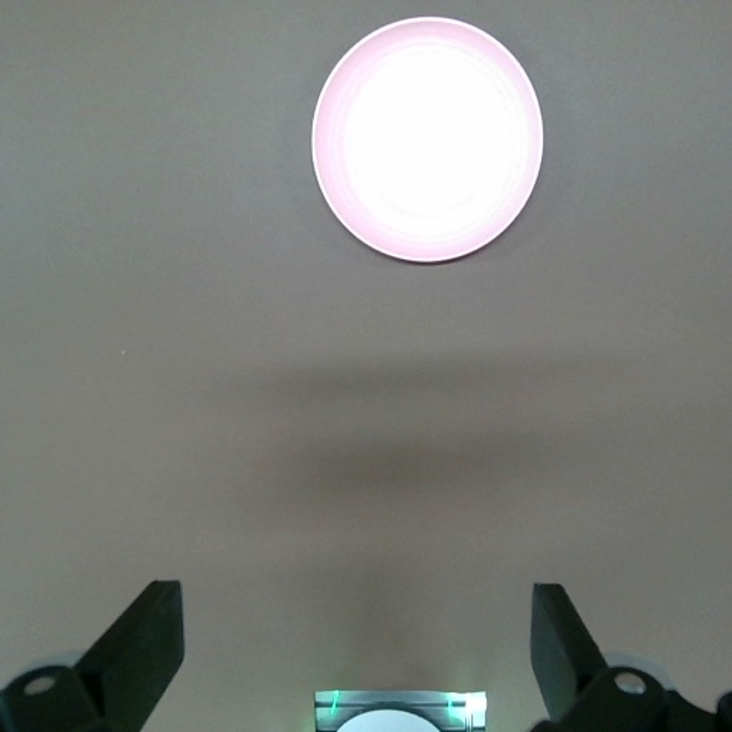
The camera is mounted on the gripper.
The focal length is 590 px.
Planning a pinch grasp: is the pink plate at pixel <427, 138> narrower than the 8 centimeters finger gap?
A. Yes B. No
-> B
